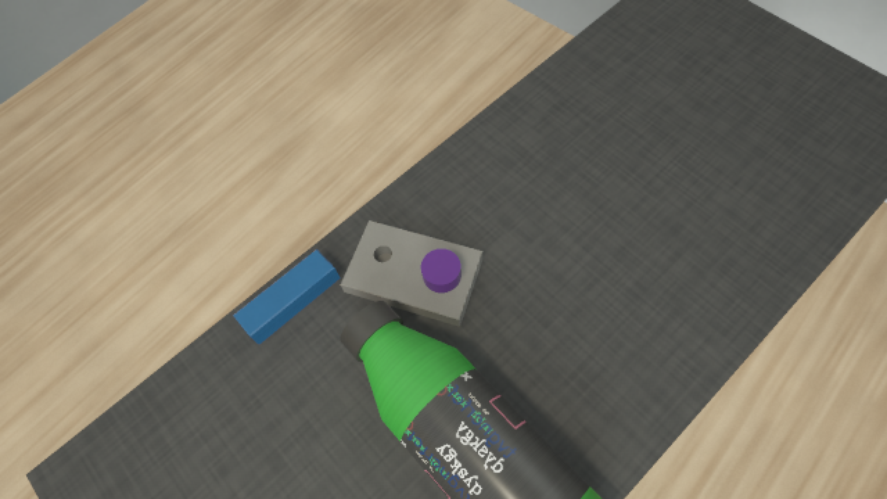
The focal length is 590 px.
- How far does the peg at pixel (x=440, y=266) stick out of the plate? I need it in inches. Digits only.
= 0.4
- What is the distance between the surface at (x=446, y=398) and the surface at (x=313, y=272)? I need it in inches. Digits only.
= 4.5
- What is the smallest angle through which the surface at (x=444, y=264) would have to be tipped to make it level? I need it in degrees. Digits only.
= 0
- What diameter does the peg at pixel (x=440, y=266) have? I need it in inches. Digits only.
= 0.8
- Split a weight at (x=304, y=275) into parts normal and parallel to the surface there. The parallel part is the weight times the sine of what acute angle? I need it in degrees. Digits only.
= 0
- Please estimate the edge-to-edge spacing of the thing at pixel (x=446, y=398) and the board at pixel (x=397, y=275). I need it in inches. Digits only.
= 0.4
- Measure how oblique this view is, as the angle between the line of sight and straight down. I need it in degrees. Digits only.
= 27
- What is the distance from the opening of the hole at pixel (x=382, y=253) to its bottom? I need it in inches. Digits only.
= 0.4
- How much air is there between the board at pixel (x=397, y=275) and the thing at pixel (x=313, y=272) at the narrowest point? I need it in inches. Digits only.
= 0.2
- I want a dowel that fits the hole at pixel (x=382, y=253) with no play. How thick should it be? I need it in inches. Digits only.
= 0.4
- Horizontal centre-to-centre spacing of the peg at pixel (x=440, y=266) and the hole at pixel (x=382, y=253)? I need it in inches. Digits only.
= 1.4
